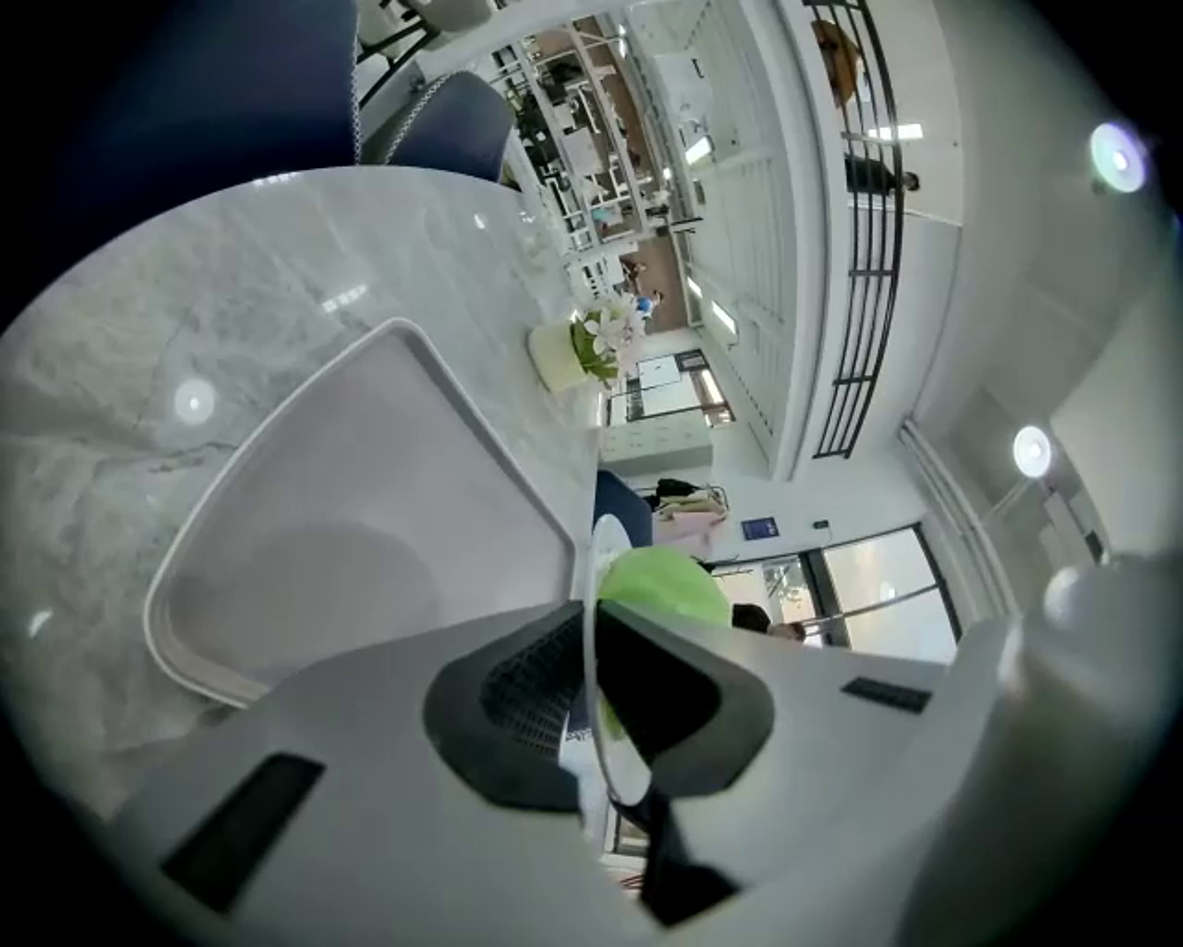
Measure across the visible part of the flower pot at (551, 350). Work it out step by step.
Physical size: about 12.1 cm
Opposite edges: (545, 324), (566, 389)
Size in the image = sqrt((566 - 545)^2 + (389 - 324)^2) = 68 px
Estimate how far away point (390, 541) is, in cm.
17.3
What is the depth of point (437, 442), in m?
0.230
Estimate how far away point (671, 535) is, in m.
3.033
